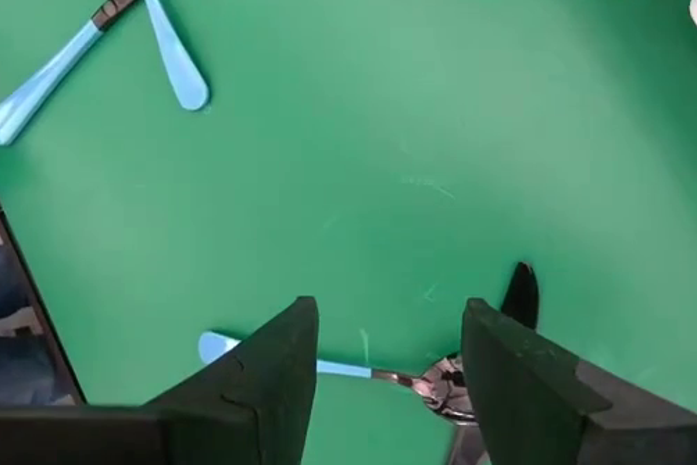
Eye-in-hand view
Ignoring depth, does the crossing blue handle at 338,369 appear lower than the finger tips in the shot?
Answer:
Yes
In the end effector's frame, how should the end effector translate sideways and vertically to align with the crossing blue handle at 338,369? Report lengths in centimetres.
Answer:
Left by 1.5cm; down by 8.3cm
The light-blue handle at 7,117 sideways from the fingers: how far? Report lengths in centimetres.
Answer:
Left by 21.8cm
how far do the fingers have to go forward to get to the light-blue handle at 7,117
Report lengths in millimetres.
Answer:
182mm
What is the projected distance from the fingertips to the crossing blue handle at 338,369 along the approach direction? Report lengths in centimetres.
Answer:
8.6cm
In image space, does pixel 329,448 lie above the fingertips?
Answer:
No
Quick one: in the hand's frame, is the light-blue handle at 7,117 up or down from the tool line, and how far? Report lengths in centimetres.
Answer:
Up by 2.8cm
